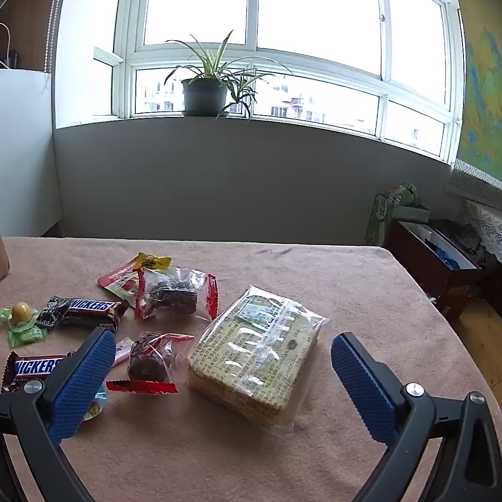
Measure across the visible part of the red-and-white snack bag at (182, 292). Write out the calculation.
Physical size ≈ 8.2 cm
Edges: (137, 292), (217, 293)
Apparent size = √((217 - 137)² + (293 - 292)²) = 80 px
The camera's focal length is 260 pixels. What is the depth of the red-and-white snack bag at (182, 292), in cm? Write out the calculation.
Depth = focal length · physical size / apparent size = 260 · 8.2 / 80 = 26.6 cm
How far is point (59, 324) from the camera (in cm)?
23.0
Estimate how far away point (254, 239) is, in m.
0.874
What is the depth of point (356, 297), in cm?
29.3
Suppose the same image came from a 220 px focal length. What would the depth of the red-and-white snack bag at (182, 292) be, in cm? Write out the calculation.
Depth = focal length · physical size / apparent size = 220 · 8.2 / 80 = 22.5 cm
